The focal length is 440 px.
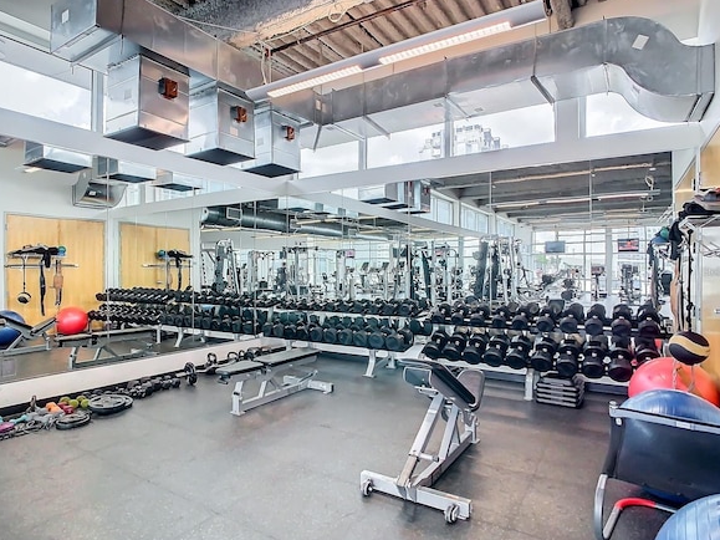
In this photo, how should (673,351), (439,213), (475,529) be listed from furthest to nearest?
(439,213), (673,351), (475,529)

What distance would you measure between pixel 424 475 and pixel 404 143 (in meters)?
4.54

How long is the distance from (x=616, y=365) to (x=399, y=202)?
3.39 m

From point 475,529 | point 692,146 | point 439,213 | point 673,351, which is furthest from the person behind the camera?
point 439,213

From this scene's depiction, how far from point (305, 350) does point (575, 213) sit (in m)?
3.65

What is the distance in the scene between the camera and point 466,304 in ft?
18.4

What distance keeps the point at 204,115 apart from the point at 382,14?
1960mm

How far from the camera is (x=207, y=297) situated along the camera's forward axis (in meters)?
6.62

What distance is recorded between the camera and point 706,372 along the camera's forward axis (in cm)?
335

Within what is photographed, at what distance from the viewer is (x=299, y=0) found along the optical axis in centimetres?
342

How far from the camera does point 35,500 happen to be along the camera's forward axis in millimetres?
2453

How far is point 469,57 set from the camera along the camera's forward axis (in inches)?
185

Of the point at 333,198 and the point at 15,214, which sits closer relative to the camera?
the point at 15,214

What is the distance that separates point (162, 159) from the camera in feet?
17.6

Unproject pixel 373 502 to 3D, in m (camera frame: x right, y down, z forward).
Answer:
(0.08, 1.32, 2.50)

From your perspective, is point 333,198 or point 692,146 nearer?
point 692,146

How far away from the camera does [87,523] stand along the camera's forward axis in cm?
223

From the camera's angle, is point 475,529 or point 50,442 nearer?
point 475,529

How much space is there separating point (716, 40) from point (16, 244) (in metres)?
6.57

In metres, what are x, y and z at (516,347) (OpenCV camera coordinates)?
(1.57, 0.78, 4.43)

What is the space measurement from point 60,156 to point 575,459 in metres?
5.37

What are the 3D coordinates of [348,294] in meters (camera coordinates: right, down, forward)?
(-0.18, 0.38, 6.94)

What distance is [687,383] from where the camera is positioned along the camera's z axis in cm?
314
